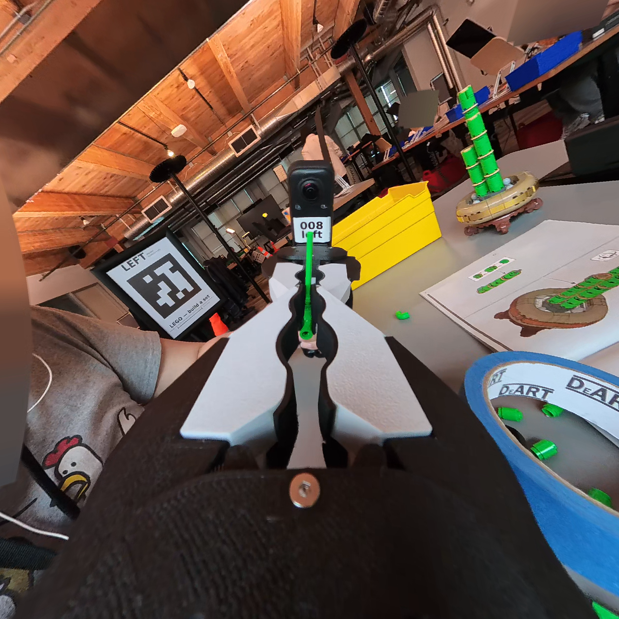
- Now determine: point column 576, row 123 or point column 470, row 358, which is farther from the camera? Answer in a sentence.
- From the camera's viewpoint, the farther of point column 576, row 123 and point column 470, row 358 is point column 576, row 123.
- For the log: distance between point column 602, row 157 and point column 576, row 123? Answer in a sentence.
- The estimated distance from point column 576, row 123 to point column 602, row 157 is 2621 mm.
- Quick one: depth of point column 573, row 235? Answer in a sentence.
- The range from the camera to point column 573, row 235 is 281 mm.
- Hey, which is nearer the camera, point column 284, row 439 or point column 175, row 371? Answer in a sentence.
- Checking point column 284, row 439 against point column 175, row 371, the one with less depth is point column 284, row 439.
